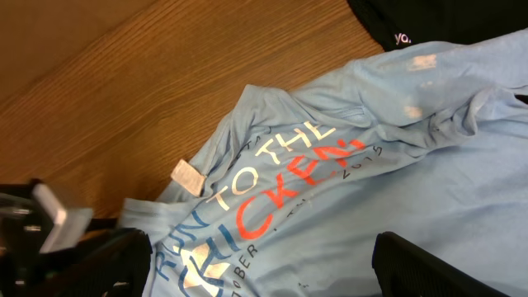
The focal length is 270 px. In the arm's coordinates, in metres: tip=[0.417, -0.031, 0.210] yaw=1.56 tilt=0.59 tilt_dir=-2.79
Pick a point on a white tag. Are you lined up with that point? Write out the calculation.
White tag: at (186, 176)
Going straight down, the gripper lands at: (304, 200)
Error right in the image ≈ -0.147 m
Error up in the image ≈ 0.025 m
Image right, in the arm's axes = (cos(yaw), sin(yaw)) = (cos(1.56), sin(1.56)) = (0.011, 1.000)
Image up, in the arm's axes = (-sin(yaw), cos(yaw)) = (-1.000, 0.011)
Move = error right × image right + error up × image up = -0.147 × (0.011, 1.000) + 0.025 × (-1.000, 0.011) = (-0.027, -0.147) m
New position = tip + move = (0.417, -0.031) + (-0.027, -0.147) = (0.390, -0.178) m
Distance to move = √((-0.027)² + (-0.147)²) = 0.149 m
Lined up (within 0.02 m)? 0.149 ≥ 0.02, so no
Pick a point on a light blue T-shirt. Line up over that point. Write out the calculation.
Light blue T-shirt: at (365, 155)
Going straight down, the gripper lands at: (304, 200)
Error right in the image ≈ 0.066 m
Error up in the image ≈ 0.050 m
Image right, in the arm's axes = (cos(yaw), sin(yaw)) = (cos(1.56), sin(1.56)) = (0.011, 1.000)
Image up, in the arm's axes = (-sin(yaw), cos(yaw)) = (-1.000, 0.011)
Move = error right × image right + error up × image up = 0.066 × (0.011, 1.000) + 0.050 × (-1.000, 0.011) = (-0.049, 0.067) m
New position = tip + move = (0.417, -0.031) + (-0.049, 0.067) = (0.368, 0.036) m
Distance to move = √((-0.049)² + 0.067²) = 0.083 m
Already lined up (within 0.02 m)? 0.083 ≥ 0.02, so no
